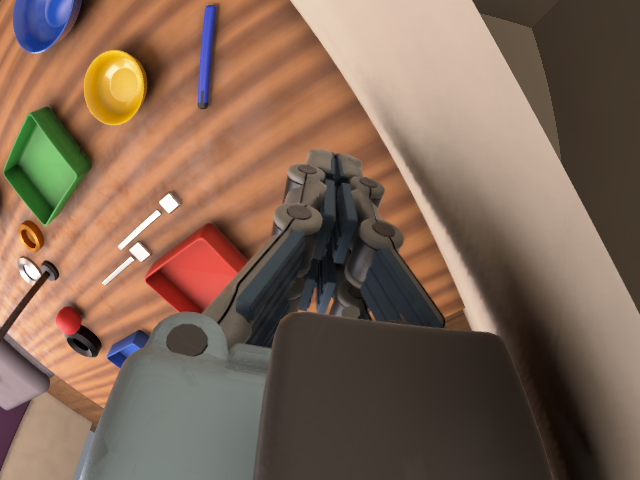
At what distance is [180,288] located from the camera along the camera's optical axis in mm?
526

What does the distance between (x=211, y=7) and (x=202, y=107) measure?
128 millimetres

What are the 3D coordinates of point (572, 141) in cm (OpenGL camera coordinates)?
(21.6, 8.4, -19.8)

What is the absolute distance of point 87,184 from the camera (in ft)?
1.349

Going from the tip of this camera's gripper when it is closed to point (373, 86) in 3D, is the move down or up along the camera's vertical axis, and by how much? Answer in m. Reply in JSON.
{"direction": "up", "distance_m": 0.037}

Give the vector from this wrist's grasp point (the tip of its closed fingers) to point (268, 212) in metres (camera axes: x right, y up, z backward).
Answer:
(-0.076, 0.025, -0.297)

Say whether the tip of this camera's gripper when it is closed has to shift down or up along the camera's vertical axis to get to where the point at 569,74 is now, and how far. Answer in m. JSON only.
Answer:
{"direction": "up", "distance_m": 0.106}

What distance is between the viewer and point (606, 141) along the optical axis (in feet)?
0.493

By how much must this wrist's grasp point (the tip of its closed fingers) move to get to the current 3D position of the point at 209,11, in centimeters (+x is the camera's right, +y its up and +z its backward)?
(-13.1, 25.2, -13.2)

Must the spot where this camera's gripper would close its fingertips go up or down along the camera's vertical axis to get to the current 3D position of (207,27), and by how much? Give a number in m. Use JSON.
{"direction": "up", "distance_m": 0.235}

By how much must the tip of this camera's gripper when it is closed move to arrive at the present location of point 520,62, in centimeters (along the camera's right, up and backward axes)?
(17.8, 14.5, -6.0)

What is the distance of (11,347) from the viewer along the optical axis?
3.114 feet

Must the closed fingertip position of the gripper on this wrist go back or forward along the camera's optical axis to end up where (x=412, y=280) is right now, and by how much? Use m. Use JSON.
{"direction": "back", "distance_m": 0.067}

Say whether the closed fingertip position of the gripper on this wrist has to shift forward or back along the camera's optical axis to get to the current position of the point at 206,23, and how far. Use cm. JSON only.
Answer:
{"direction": "forward", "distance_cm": 14.0}

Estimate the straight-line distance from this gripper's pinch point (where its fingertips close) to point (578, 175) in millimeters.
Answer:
246

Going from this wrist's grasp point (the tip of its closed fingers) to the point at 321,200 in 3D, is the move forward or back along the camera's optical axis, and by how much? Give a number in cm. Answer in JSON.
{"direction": "back", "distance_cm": 3.8}

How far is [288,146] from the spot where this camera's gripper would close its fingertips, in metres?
0.268

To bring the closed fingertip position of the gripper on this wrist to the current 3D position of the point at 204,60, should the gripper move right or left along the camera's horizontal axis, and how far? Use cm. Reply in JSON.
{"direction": "left", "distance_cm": 14.1}
